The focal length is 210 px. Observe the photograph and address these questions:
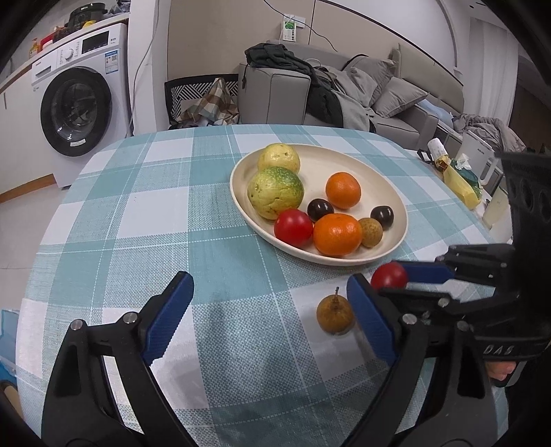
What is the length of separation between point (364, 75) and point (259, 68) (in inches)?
28.14

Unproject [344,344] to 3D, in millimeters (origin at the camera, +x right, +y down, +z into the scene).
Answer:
(53, 91, 123)

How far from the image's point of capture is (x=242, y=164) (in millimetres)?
232

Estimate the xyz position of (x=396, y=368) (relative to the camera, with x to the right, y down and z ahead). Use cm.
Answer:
(3.7, 4.5, 4.2)

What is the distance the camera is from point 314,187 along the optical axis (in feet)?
0.816

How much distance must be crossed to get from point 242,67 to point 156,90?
59.9 cm

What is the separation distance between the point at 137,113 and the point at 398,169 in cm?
110.2

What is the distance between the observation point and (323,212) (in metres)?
0.186

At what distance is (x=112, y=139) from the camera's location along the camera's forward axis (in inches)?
31.48

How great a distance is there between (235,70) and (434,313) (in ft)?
5.421

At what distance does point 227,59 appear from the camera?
1176 mm

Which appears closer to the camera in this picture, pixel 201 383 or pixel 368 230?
pixel 201 383

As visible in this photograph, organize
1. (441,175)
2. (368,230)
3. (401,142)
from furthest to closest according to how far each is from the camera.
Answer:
(401,142), (441,175), (368,230)

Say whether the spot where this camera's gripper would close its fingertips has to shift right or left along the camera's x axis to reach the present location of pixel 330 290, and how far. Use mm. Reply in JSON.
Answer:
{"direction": "right", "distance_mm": 48}

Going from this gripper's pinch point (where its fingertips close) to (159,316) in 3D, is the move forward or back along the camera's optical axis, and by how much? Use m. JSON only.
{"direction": "back", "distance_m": 0.059}

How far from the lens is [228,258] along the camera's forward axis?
0.170 m

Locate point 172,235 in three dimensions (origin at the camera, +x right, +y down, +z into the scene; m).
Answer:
(-0.089, 0.017, 0.179)

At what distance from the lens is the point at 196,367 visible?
103 millimetres

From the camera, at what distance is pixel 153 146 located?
304 mm

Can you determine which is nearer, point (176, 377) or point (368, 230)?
point (176, 377)

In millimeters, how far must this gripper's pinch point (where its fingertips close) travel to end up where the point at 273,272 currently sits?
36

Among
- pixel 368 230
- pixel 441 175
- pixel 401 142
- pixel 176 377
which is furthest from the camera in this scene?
pixel 401 142

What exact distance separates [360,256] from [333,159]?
0.159 metres

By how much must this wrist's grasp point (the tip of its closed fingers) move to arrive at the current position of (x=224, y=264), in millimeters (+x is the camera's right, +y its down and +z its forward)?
(-36, 4, 34)

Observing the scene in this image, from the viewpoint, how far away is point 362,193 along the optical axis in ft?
0.834

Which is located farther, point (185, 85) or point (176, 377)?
point (185, 85)

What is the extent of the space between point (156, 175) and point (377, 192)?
0.936ft
